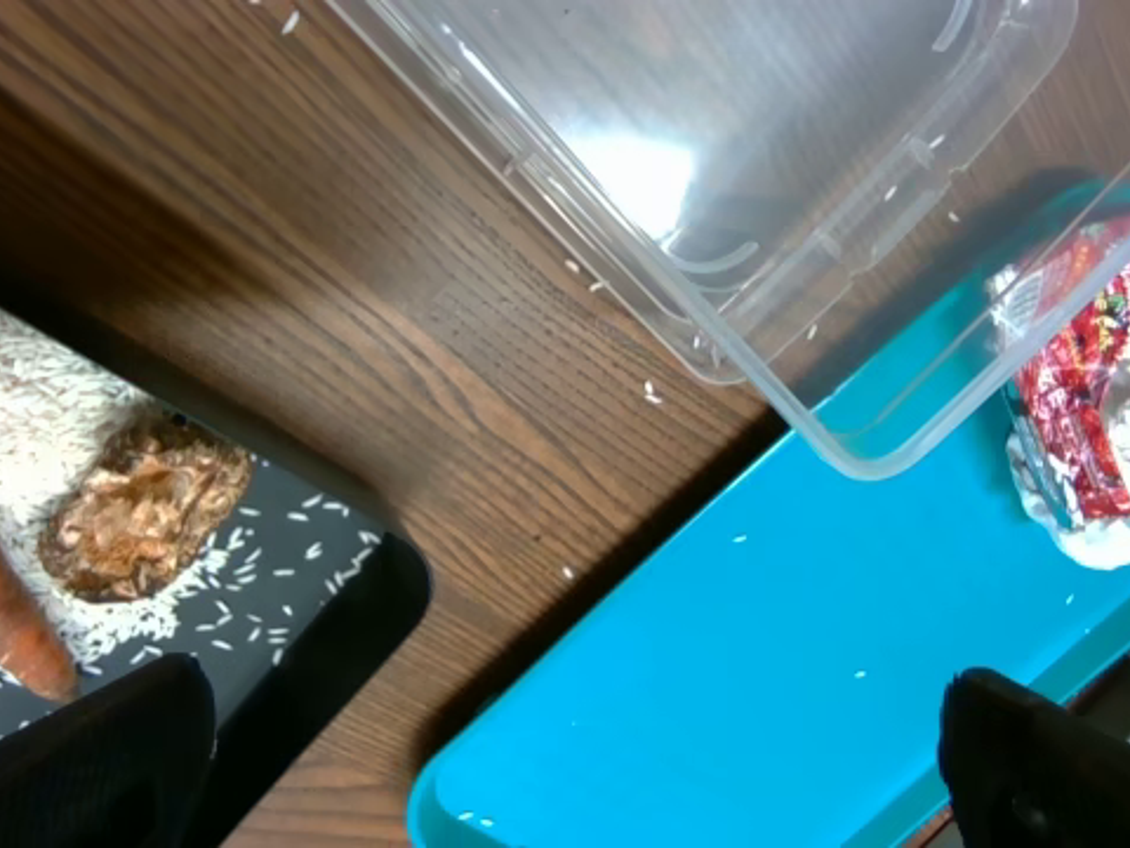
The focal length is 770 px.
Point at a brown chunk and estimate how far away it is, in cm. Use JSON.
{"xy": [161, 491], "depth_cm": 21.8}
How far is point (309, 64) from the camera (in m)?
0.209
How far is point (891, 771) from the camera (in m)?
0.445
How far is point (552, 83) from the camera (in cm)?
23.0
